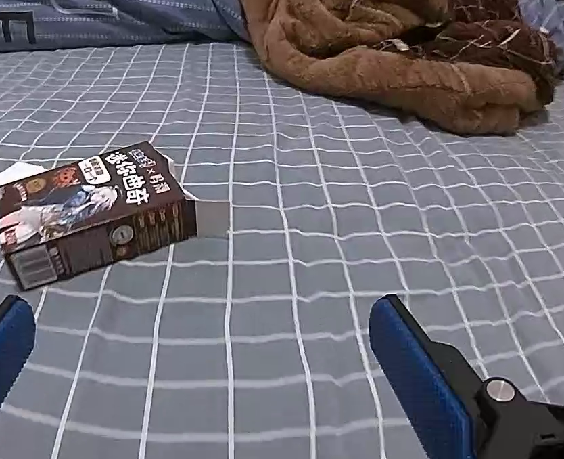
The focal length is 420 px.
Compute the norm of the vector from the spot at pixel <261, 156> to the spot at pixel <483, 277>. (Unit: inches) No need to be exact. Format: JSON
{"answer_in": 11}
Find the distance between the spot at pixel <178, 307> and the camera. (Unit: inches) No need to be exact. Format: JSON
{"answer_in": 12}
Which of these two is further from the camera: the spot at pixel <0, 311>, the spot at pixel <235, 326>? Format: JSON
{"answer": "spot at pixel <235, 326>"}
Estimate how far from the lens the spot at pixel <117, 281> is. (Unit: inches) No need to be exact. Format: JSON
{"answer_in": 12}
How far off is the spot at pixel <261, 156> from whoever took this picture? (Unit: inches) No need to be exact. Format: JSON
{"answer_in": 18}
Please compare the spot at pixel <222, 325> and the spot at pixel <483, 277> and say which is nearer to the camera. Format: JSON
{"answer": "spot at pixel <222, 325>"}
How far does the spot at pixel <0, 311> sit from the spot at pixel <178, 307>? (Unit: inches) No need to be exact. Format: JSON
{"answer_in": 8}
